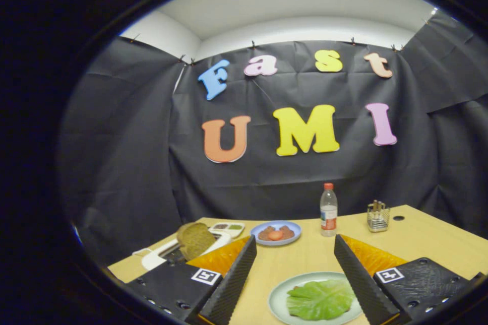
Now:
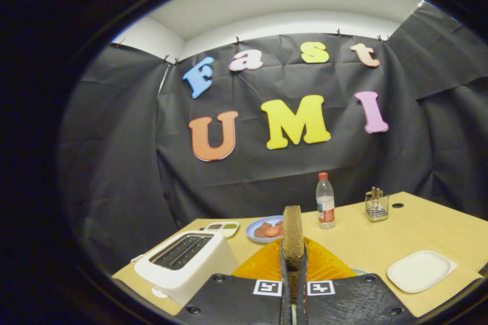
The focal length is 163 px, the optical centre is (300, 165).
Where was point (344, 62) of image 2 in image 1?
[357, 72]
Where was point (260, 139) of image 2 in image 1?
[271, 145]
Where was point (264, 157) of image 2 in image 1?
[274, 163]
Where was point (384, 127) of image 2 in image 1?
[392, 140]
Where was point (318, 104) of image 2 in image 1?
[329, 114]
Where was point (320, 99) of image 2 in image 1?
[332, 109]
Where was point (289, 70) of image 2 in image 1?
[303, 78]
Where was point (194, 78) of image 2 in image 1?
[209, 80]
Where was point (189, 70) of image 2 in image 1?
[204, 71]
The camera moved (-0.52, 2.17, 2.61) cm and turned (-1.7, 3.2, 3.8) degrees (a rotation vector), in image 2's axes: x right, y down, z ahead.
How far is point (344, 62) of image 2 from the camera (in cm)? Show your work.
Same point in image 1: (357, 72)
Lens distortion: too large to triangulate
Depth by eye ≈ 86.2 cm
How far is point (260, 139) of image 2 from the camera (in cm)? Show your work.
Same point in image 1: (271, 145)
Lens distortion: small
Corrected for the turn = (271, 145) rotated by (1.7, -3.2, -3.8) degrees = (260, 142)
Shift in y = 142 − 139 = 3 px, too small to triangulate
Depth by eye ≈ 86.3 cm
